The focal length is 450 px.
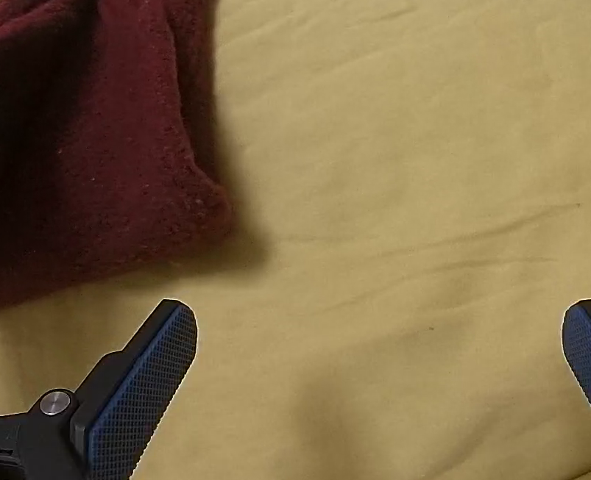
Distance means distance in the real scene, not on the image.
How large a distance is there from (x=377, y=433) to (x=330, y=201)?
0.333 ft

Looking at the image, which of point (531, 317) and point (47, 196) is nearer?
point (531, 317)

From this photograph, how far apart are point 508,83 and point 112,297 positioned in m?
0.225

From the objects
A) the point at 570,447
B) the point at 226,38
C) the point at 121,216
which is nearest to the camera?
the point at 570,447

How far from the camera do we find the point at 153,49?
0.227 meters

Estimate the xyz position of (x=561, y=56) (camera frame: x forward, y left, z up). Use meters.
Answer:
(0.180, -0.128, 0.088)

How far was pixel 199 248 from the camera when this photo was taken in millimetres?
208

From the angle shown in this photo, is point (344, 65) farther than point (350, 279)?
Yes

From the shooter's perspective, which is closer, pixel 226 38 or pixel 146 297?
pixel 146 297

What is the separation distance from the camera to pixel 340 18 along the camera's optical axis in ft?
0.737

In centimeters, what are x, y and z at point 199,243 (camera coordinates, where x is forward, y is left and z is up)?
(20.1, 4.3, -0.2)

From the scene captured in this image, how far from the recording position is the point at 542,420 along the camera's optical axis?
149 millimetres

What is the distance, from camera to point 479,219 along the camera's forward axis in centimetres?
17.7

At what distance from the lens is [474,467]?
0.154 m

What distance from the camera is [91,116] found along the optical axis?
0.749 ft

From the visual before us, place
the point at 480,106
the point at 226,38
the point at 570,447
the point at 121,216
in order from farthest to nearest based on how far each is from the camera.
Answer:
the point at 226,38, the point at 121,216, the point at 480,106, the point at 570,447

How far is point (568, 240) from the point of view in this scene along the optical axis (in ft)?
0.530

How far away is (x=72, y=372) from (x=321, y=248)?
6.14 inches

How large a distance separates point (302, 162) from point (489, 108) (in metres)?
0.091

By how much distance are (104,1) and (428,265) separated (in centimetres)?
25.3

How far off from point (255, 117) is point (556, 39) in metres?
0.159

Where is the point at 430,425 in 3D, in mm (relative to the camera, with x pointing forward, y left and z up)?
(163, -49, -74)

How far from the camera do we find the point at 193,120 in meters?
0.227
